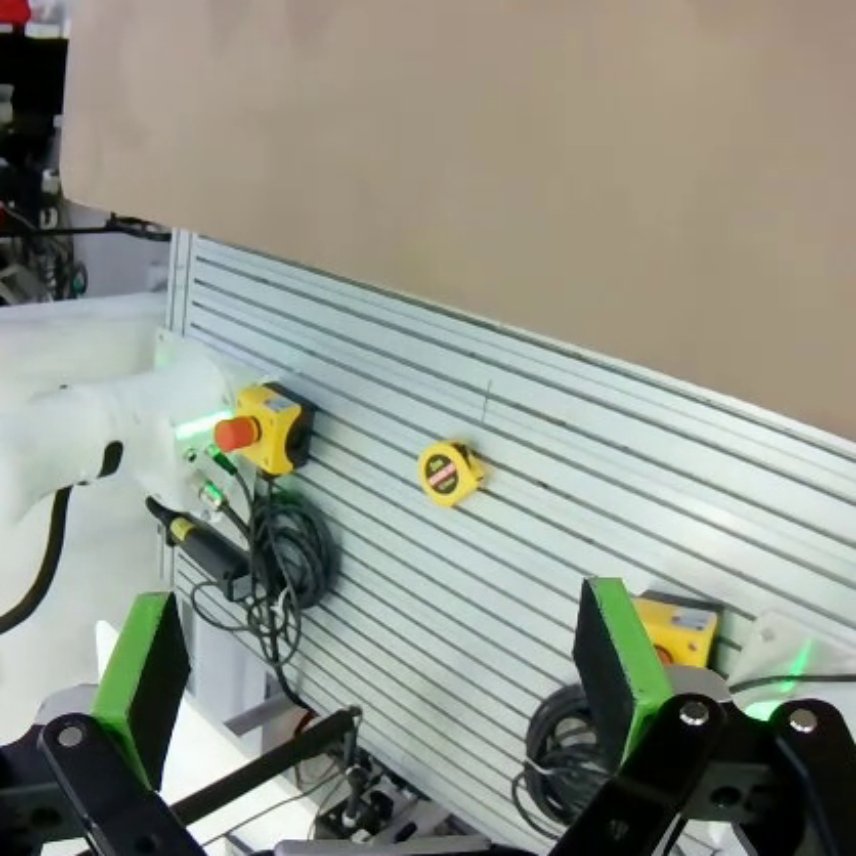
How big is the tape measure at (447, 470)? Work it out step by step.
Actual size ≈ 5.8 cm
Edge pixels: (430, 445), (465, 496)
Apparent size = √((465 − 430)² + (496 − 445)²) = 62 px
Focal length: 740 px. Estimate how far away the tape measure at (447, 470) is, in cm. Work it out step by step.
Depth = focal length × actual size ÷ apparent size = 740 × 5.8 ÷ 62 = 69.2 cm
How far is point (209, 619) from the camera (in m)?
1.03
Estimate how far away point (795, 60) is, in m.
0.32
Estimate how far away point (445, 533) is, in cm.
73.0
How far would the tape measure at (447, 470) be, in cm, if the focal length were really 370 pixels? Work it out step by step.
Depth = focal length × actual size ÷ apparent size = 370 × 5.8 ÷ 62 = 34.6 cm
